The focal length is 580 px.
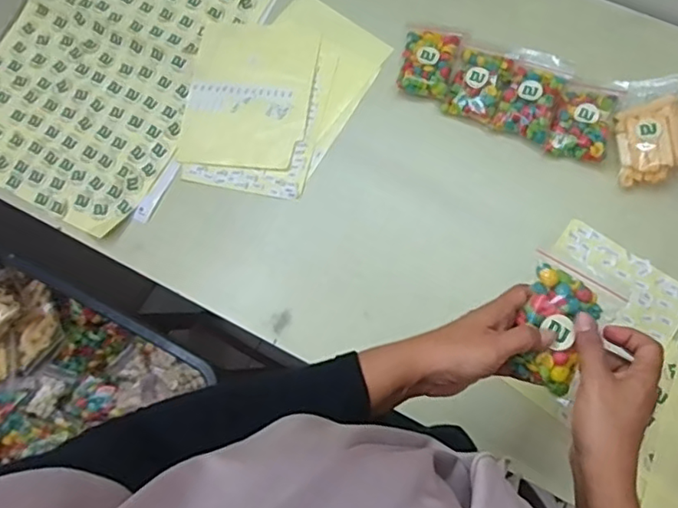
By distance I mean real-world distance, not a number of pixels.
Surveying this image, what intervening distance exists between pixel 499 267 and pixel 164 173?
1.479ft

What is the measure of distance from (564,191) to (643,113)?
0.136 meters

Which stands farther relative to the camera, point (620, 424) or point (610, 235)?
point (610, 235)

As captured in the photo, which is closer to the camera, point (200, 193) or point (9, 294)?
point (200, 193)

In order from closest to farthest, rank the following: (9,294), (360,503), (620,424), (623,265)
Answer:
(360,503) < (620,424) < (623,265) < (9,294)

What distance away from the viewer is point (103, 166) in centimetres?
81.3

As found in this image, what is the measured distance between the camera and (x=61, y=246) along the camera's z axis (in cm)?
103.1

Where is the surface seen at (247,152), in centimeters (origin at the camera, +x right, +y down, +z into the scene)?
(-11.5, -13.7, 77.3)

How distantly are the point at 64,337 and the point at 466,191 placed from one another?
0.642 m

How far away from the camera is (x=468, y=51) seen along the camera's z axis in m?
0.720

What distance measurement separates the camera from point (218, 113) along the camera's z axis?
790 millimetres

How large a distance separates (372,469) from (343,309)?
0.426m

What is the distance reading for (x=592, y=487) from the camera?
1.343 ft

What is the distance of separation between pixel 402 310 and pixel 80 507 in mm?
474

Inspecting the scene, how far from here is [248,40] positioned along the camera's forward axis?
2.655ft

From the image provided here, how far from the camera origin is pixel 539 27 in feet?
2.486

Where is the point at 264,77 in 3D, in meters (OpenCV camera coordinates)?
(-0.097, -0.245, 0.794)

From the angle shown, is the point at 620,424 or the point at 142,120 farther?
the point at 142,120

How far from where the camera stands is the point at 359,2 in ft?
2.682

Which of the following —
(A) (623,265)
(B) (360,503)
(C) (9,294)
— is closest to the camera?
(B) (360,503)

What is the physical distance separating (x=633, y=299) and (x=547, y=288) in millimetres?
225

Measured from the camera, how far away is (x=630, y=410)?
0.415 meters

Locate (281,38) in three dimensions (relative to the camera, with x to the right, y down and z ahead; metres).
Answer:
(-0.076, -0.303, 0.800)
